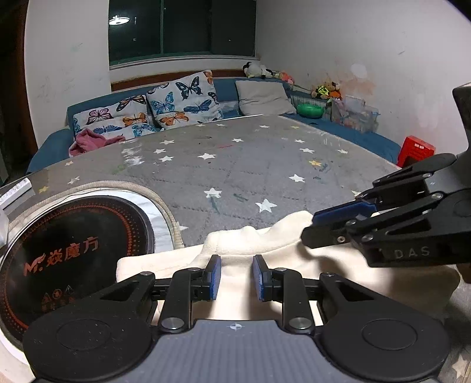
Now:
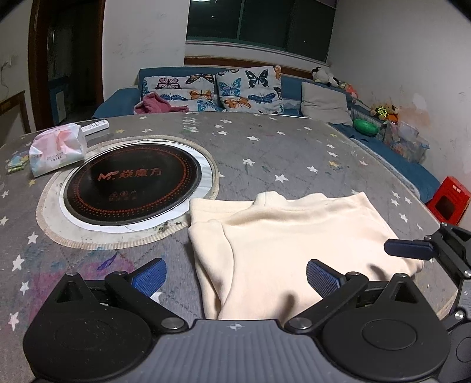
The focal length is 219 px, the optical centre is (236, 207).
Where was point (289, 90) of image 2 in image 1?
[224, 93]
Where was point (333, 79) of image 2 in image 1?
[266, 71]
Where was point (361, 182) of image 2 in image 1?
[356, 177]
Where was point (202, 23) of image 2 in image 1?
[123, 46]
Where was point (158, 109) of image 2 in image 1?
[93, 146]
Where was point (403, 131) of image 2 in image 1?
[350, 104]
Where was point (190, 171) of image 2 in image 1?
[136, 230]
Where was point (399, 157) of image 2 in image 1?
[353, 131]
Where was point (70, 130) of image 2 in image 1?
out of view
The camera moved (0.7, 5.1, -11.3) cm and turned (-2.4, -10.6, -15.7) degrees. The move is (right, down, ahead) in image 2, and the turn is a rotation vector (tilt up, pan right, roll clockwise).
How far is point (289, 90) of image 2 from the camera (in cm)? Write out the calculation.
In image 1: (224, 93)
Lens distortion: too large to triangulate
Depth by eye ~ 193.8 cm
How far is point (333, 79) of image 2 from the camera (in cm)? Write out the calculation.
In image 1: (266, 71)
Lens distortion: too large to triangulate
Depth by eye ~ 202.6 cm
